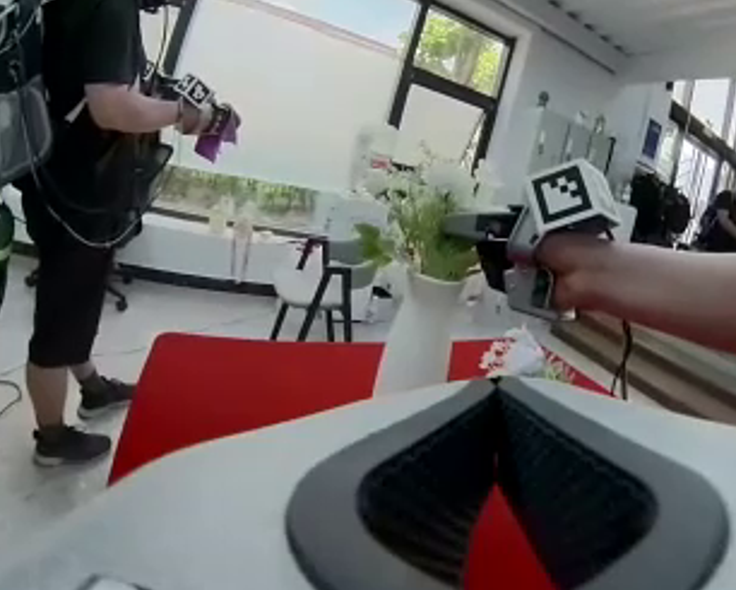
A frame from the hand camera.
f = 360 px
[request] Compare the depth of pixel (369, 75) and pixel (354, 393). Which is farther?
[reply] pixel (369, 75)
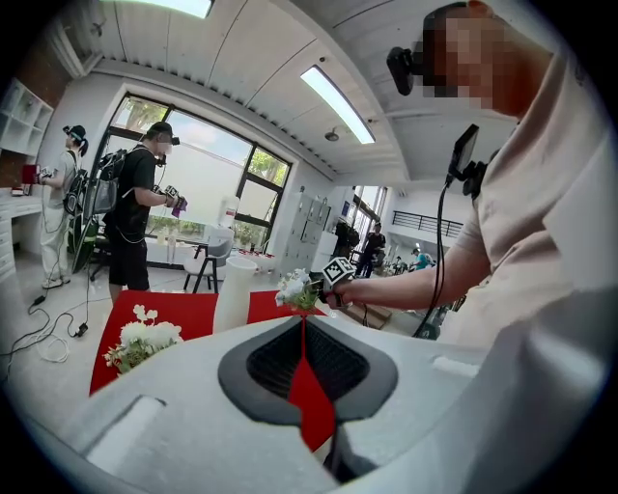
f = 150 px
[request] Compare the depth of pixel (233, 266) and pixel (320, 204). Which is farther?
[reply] pixel (320, 204)
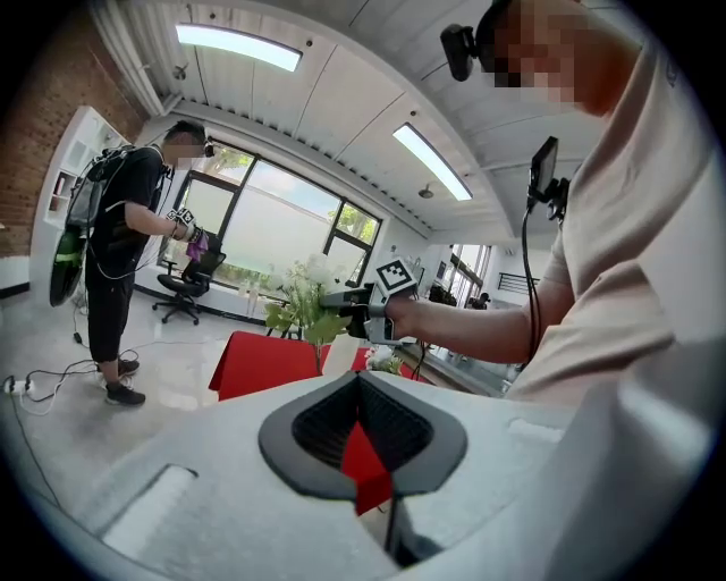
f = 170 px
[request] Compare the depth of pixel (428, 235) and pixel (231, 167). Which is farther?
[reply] pixel (428, 235)
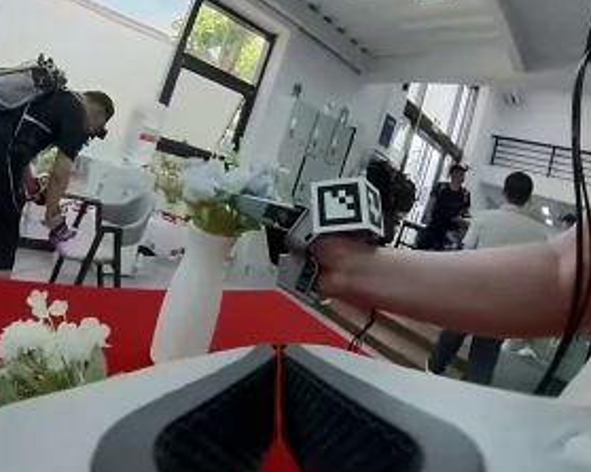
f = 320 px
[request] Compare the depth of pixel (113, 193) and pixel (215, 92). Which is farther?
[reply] pixel (215, 92)
